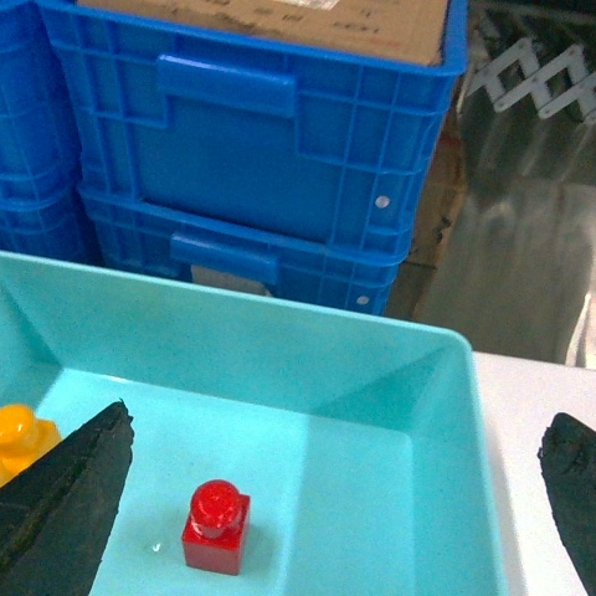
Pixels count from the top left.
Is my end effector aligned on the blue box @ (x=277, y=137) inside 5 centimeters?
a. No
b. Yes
b.
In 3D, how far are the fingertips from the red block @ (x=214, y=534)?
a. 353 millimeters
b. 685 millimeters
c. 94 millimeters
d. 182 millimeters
d.
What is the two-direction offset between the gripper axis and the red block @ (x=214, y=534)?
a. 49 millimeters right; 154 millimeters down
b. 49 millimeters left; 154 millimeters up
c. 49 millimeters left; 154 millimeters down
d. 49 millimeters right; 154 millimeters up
c.
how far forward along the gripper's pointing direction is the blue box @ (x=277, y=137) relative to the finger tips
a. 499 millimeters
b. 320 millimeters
b.
